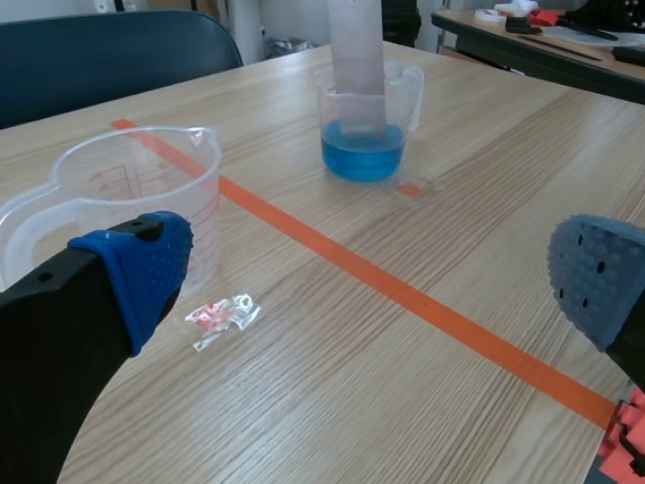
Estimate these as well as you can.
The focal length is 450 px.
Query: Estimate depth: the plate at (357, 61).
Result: About 358 millimetres.
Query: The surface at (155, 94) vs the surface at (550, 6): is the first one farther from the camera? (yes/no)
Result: No.
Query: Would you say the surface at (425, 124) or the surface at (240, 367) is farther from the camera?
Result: The surface at (425, 124).
